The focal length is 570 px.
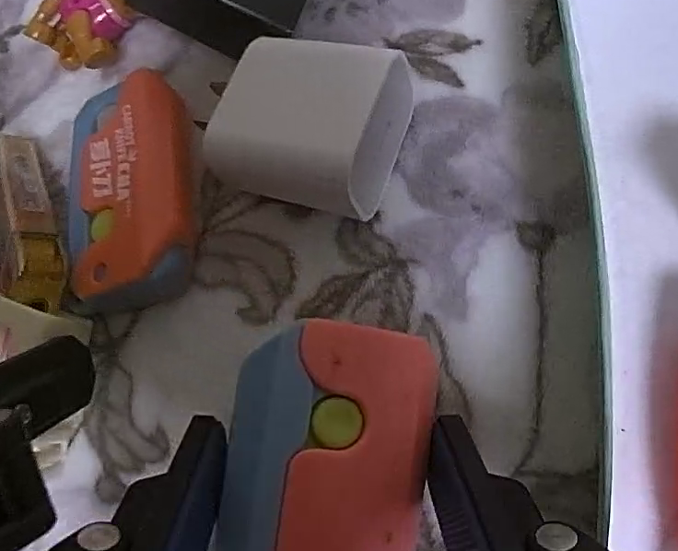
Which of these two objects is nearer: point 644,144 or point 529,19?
point 644,144

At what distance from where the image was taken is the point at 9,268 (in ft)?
0.474

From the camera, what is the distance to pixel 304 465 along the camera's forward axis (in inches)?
4.02

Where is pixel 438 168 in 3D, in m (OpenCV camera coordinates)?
(0.026, -0.028, 0.144)

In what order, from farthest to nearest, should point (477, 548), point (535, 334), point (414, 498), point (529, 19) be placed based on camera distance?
point (529, 19) > point (535, 334) > point (414, 498) > point (477, 548)

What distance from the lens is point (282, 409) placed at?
106mm

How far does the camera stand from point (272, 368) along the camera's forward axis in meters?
0.110

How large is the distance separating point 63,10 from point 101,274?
0.114 metres

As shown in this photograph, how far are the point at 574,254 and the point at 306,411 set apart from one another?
0.240 feet

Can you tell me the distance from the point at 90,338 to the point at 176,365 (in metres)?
0.032

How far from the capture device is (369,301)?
0.453 feet

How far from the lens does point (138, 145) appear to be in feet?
0.483

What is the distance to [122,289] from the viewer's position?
0.139m

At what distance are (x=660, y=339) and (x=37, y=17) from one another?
9.08 inches

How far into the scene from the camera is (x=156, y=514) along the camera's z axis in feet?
0.262

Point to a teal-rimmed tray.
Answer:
(573, 93)

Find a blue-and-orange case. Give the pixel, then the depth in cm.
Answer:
(329, 481), 10.2 cm

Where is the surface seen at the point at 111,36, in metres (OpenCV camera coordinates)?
(-0.083, -0.088, 0.183)

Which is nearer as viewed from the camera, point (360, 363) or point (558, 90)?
point (360, 363)
